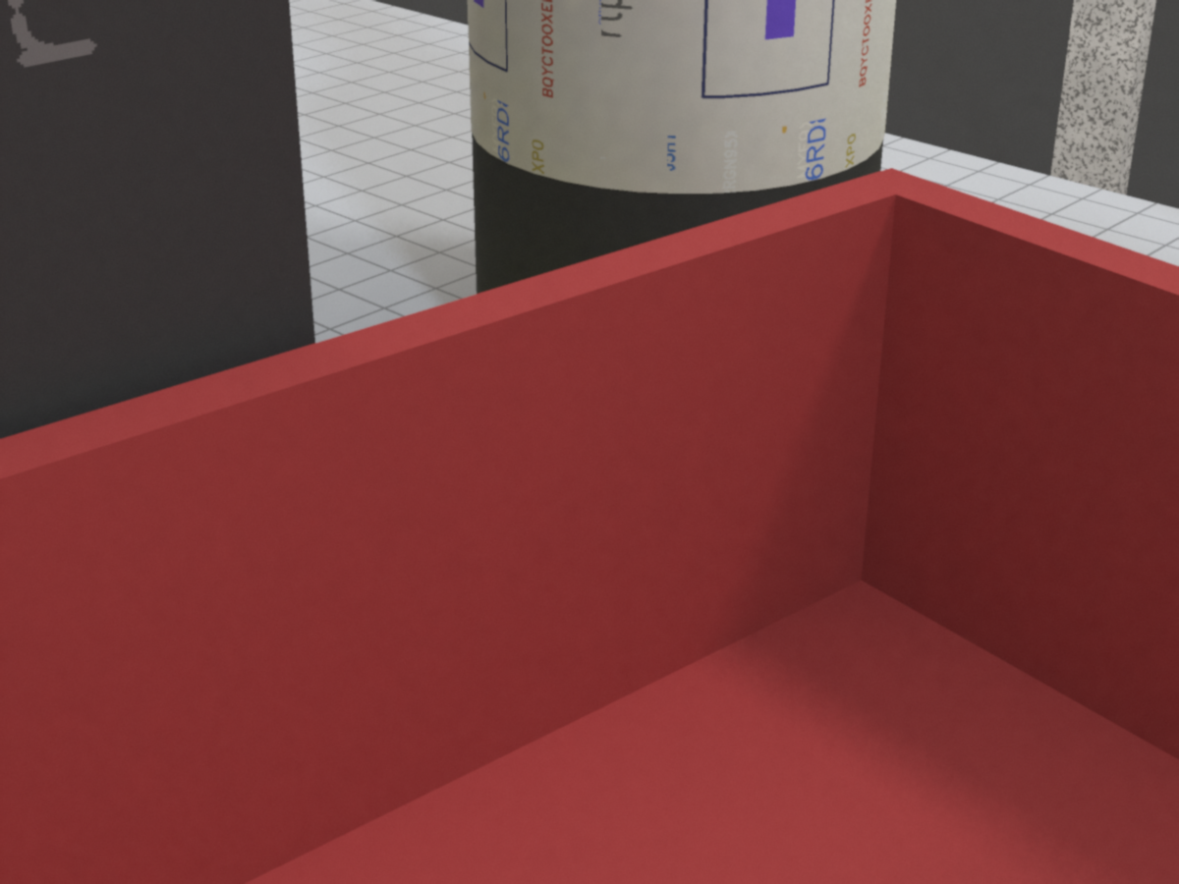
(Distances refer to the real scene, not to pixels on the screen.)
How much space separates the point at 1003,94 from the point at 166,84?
3.556 meters

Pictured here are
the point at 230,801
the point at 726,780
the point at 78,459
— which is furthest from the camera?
the point at 726,780

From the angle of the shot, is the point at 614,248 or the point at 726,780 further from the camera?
the point at 614,248

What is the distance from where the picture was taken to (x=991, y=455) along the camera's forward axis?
0.228m

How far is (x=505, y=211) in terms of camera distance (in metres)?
0.310

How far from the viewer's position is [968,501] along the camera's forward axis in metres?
0.233

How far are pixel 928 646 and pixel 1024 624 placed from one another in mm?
14

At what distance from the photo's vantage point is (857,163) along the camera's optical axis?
305 mm

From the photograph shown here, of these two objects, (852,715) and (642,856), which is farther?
(852,715)

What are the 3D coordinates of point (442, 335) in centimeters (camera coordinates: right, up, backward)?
(-1.6, 1.1, -18.8)

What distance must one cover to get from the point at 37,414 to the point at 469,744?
2.72 inches

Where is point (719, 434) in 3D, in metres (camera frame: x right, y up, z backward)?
(0.016, 0.001, -0.222)

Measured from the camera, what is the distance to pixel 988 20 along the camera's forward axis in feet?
13.367

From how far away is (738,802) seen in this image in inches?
8.30

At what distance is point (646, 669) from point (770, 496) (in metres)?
0.028

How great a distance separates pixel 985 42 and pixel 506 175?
3798 mm

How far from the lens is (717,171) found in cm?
29.0

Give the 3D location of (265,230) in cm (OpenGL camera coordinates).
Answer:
(-3.4, 2.2, -18.4)

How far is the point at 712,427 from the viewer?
0.725 feet

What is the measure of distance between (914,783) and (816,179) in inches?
4.73

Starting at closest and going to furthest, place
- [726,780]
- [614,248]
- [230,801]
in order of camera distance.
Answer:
[230,801], [726,780], [614,248]

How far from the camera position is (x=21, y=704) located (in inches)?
6.69

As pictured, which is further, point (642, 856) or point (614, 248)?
point (614, 248)
